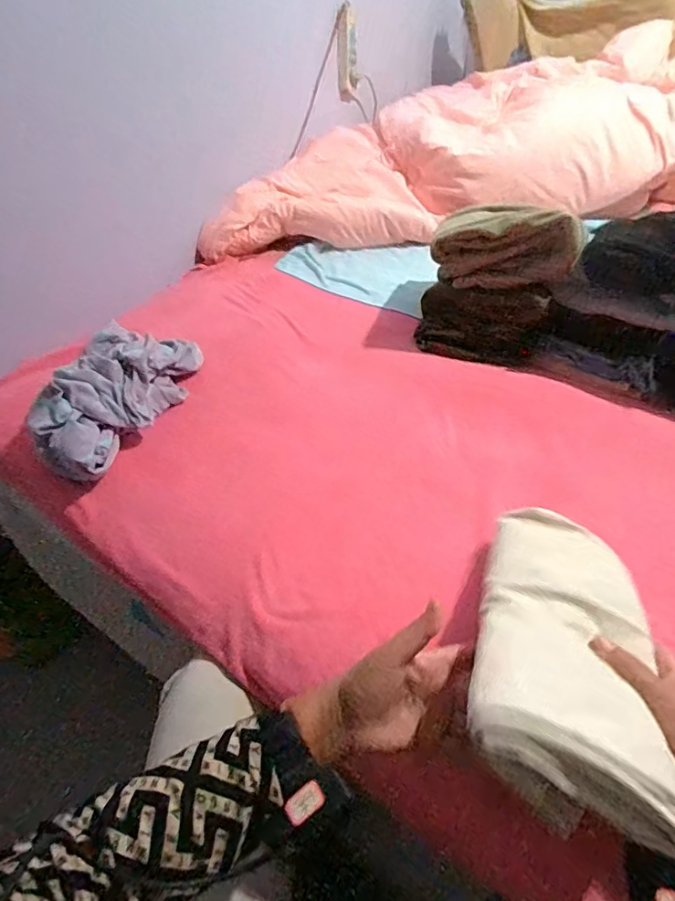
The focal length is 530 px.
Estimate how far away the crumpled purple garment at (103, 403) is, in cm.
81.9
